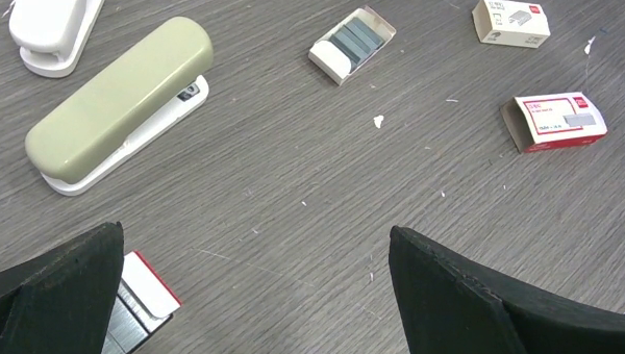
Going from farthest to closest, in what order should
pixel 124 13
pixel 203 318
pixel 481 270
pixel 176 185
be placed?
pixel 124 13 > pixel 176 185 > pixel 203 318 > pixel 481 270

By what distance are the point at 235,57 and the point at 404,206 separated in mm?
143

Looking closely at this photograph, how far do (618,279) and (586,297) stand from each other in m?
0.032

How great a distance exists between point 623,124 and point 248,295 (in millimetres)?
334

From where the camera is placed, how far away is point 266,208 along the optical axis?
255 millimetres

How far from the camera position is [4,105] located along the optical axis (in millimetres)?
229

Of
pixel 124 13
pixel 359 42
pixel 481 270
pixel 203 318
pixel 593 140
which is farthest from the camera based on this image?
pixel 593 140

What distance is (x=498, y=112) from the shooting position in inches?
13.59

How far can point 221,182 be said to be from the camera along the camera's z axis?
0.828 feet

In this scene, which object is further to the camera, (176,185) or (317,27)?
(317,27)

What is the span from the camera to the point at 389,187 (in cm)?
28.8

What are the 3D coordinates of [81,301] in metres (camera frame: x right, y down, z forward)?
(-0.059, 0.032, 0.108)

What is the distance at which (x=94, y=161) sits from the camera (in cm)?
20.4

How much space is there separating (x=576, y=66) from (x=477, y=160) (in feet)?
0.500

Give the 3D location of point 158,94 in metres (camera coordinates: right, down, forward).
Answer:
(-0.074, -0.040, 0.210)

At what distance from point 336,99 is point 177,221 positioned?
5.27 inches

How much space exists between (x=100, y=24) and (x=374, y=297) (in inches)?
9.17

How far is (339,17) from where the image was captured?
0.334 meters

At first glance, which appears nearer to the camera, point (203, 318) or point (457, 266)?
point (457, 266)

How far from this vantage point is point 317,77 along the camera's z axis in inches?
12.00

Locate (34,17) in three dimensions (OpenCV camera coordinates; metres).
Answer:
(-0.142, -0.082, 0.215)

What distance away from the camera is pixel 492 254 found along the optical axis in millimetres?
292

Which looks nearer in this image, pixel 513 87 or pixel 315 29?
pixel 315 29
